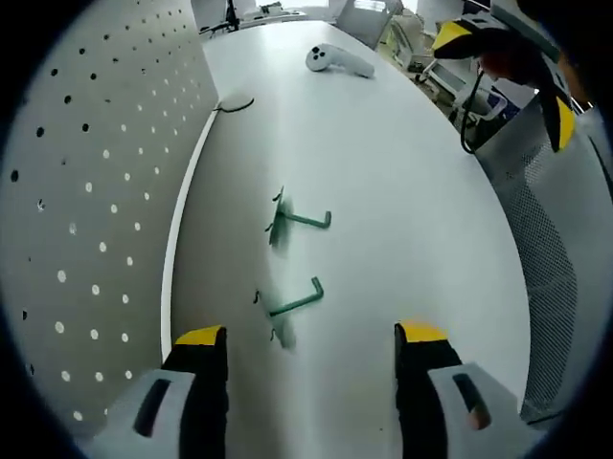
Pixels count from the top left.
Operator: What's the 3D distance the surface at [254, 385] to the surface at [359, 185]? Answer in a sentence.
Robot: The distance is about 18.1cm.
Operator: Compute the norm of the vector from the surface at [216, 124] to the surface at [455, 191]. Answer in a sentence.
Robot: It's about 30.1cm.
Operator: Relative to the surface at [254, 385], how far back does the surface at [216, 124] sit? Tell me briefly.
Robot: About 11.7cm further away.
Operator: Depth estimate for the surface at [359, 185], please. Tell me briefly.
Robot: Looks like 17.1cm.
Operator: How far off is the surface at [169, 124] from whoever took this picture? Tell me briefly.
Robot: Looks like 13.5cm.
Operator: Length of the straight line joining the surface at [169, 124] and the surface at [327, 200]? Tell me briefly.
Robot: 16.7cm
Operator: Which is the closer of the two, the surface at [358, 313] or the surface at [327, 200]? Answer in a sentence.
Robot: It's the surface at [358, 313].
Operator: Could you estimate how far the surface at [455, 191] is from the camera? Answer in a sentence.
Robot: It's roughly 16.8cm from the lens.
